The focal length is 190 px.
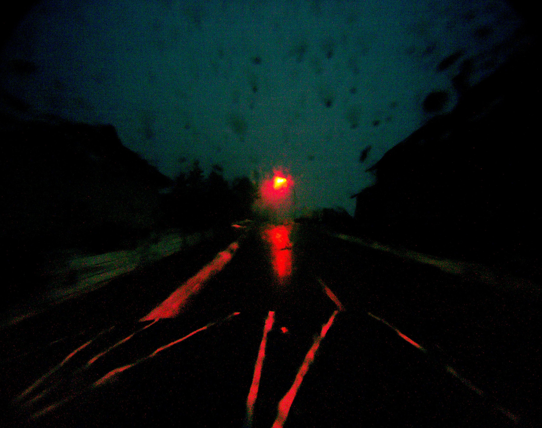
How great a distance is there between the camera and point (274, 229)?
20346 mm

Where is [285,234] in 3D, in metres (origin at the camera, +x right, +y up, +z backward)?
(1.08, -1.43, -15.05)

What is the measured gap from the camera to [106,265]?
5.70 metres

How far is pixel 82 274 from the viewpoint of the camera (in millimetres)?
4931

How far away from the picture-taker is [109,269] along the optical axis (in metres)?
5.27

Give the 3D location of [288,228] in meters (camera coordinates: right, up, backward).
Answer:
(1.78, -1.35, -20.88)

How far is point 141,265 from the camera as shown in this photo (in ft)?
17.0

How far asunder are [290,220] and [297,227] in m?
15.8

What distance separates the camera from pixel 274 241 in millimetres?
11347

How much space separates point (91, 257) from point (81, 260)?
0.58 metres

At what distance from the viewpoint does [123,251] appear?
27.5ft

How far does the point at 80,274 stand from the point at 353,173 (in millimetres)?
6777

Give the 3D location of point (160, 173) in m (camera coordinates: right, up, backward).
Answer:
(-11.34, 4.31, -19.36)

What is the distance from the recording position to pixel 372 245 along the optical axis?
8.40m

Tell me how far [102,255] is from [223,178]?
138 ft

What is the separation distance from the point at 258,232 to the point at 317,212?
872 inches

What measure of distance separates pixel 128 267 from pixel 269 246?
5.88 metres

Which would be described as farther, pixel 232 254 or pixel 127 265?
pixel 232 254

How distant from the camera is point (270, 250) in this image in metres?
8.88
